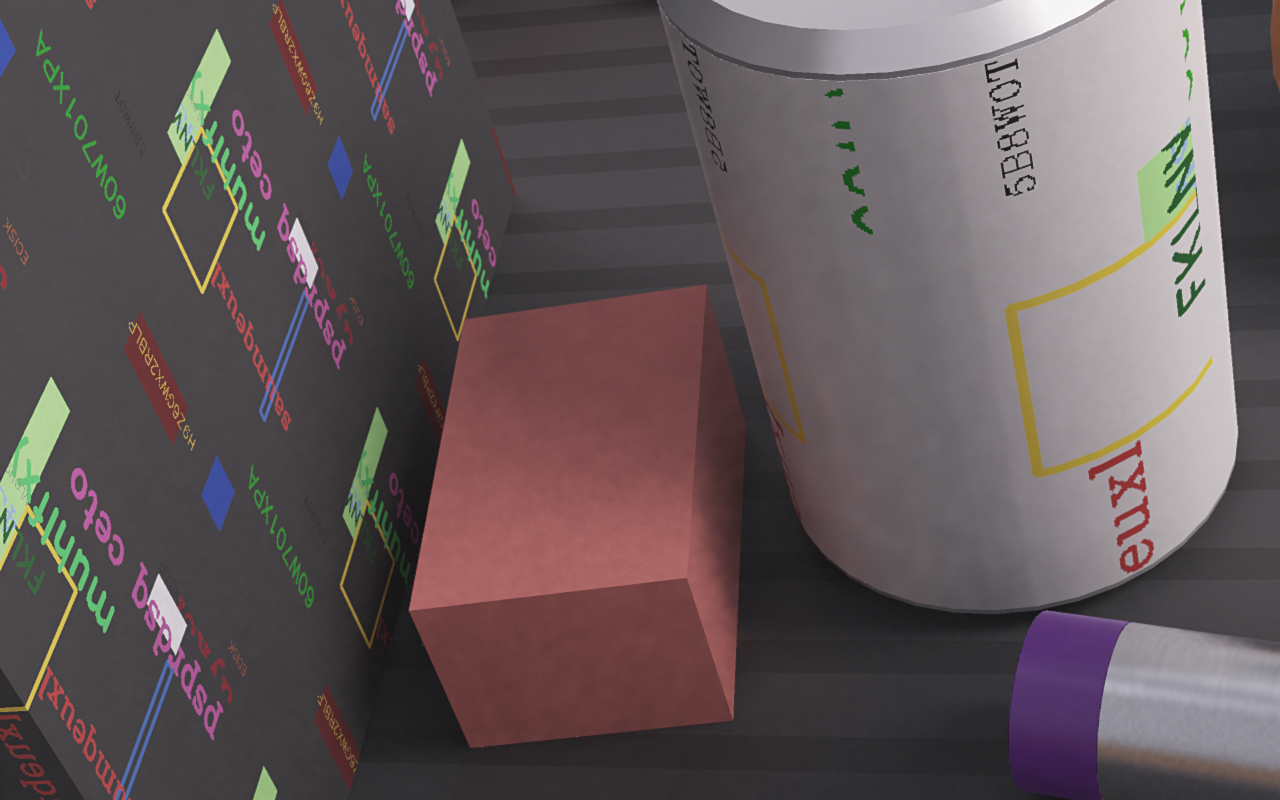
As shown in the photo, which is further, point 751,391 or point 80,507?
point 751,391

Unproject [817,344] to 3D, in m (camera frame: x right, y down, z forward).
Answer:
(0.026, -0.008, 0.322)

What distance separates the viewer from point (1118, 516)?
0.336 meters

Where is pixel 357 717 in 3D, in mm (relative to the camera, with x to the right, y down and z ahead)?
(-46, 51, 362)

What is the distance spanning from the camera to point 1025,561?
13.33 inches

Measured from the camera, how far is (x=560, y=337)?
1.237 feet

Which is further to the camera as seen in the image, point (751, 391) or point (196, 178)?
point (751, 391)

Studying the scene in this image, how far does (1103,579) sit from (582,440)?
0.275 feet

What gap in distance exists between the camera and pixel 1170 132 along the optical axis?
30.3 cm

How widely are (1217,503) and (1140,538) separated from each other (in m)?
0.020

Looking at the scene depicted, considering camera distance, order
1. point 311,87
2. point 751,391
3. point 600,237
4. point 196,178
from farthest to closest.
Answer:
1. point 600,237
2. point 751,391
3. point 311,87
4. point 196,178

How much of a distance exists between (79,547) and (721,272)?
18.1 centimetres

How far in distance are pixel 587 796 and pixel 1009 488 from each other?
0.080m

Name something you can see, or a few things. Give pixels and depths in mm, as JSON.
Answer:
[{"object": "block", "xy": [586, 522], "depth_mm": 342}]

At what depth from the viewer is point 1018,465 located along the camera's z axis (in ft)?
1.068

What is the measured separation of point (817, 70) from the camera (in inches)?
11.23

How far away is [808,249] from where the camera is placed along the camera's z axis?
309 millimetres

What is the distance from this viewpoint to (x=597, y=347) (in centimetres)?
37.3
